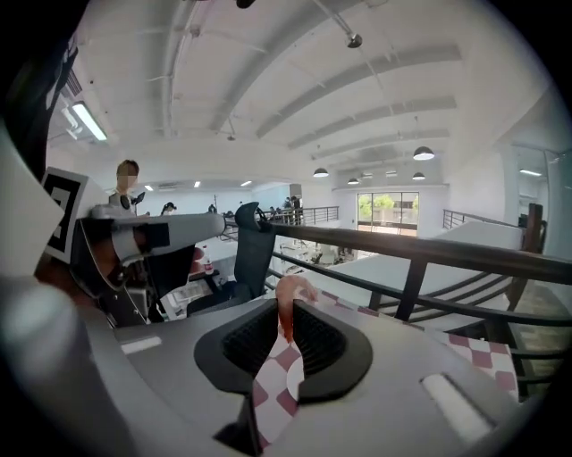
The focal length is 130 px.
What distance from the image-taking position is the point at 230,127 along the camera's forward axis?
304.8 cm

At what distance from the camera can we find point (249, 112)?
8.795ft

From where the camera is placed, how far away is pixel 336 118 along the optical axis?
3.049 meters

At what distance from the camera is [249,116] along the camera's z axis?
9.402 feet

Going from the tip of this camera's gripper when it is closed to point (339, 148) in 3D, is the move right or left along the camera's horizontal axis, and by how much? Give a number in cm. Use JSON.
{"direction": "right", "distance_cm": 202.2}

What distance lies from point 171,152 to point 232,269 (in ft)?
13.270

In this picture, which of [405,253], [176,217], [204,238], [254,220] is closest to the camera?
[176,217]

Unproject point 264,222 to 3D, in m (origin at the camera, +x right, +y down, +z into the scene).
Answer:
(-0.125, -0.050, 0.750)

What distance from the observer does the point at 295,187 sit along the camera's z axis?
573.1 cm

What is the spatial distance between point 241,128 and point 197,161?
162.8 centimetres

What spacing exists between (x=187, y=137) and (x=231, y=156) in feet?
4.703

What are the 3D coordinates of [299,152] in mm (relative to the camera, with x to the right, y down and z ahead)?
(553, -3259, 5047)

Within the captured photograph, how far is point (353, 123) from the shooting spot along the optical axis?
9.723ft

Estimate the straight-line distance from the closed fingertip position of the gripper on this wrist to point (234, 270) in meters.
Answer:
1.038

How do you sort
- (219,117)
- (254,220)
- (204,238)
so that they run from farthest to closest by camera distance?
(219,117) → (254,220) → (204,238)

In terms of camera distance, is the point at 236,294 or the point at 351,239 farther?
the point at 236,294

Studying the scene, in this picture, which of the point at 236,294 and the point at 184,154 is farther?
the point at 184,154

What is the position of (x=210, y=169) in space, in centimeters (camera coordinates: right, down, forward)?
(-226.1, -187.0, 351.7)

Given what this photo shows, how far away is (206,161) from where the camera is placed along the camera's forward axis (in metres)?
3.399

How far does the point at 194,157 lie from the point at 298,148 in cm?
358.4

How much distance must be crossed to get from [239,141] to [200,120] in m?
1.494

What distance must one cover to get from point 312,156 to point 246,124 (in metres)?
3.174

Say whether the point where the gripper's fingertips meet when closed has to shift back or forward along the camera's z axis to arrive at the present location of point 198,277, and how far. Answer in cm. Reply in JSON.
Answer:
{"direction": "forward", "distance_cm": 78.2}

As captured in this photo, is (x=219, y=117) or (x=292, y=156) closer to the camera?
(x=219, y=117)

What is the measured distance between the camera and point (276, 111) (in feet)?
9.255

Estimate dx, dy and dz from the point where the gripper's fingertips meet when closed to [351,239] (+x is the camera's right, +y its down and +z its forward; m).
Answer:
(0.276, -0.020, 0.417)

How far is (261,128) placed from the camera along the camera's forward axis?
358.7cm
